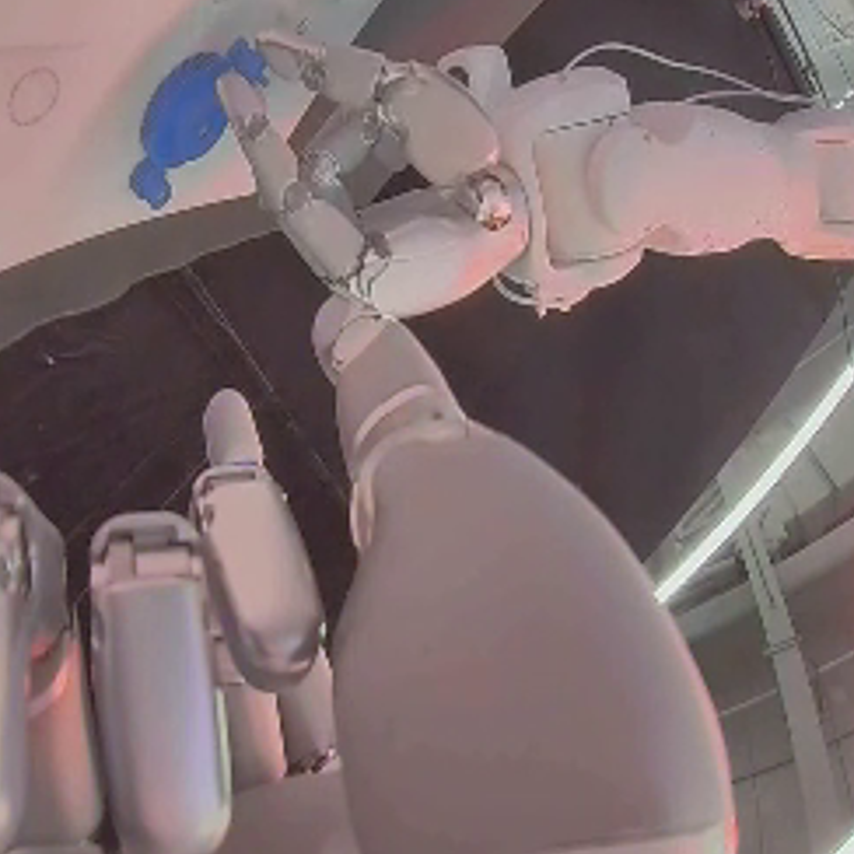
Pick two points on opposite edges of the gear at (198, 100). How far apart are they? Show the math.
Physical size: about 9.1 cm
Edge pixels: (134, 186), (241, 43)
Size in pixels = sqrt((241 - 134)^2 + (186 - 43)^2) = 179 px
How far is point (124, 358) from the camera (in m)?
0.826
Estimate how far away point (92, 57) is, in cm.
15.0
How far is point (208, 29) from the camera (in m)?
0.191
